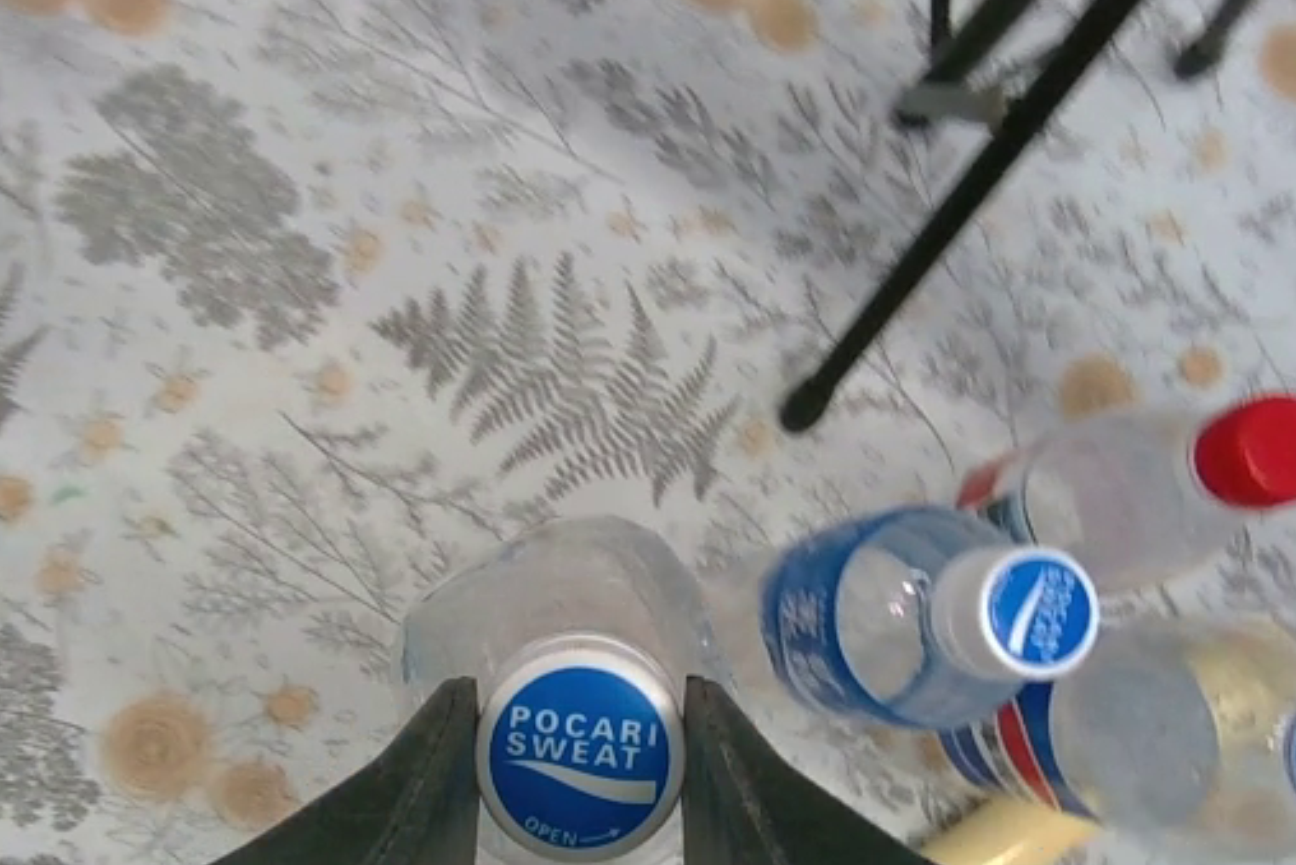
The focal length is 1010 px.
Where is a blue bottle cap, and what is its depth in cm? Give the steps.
Location: (580, 748)
Edge pixels: (581, 634), (581, 861)
Apparent size = 861 − 634 = 227 px
Physical size ≈ 3.1 cm
Depth = focal length × physical size ÷ apparent size = 1010 × 3.1 ÷ 227 = 13.8 cm
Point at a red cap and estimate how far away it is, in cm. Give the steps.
Location: (1264, 450)
Edge pixels: (1253, 400), (1280, 506)
Apparent size = √((1280 − 1253)² + (506 − 400)²) = 109 px
Physical size ≈ 3.0 cm
Depth = focal length × physical size ÷ apparent size = 1010 × 3.0 ÷ 109 = 27.8 cm
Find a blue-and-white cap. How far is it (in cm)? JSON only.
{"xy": [1034, 611], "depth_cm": 22.0}
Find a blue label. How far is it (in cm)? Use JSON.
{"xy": [807, 618], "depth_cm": 28.3}
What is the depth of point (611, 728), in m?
0.130
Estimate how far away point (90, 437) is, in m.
0.400
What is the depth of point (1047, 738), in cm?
29.2
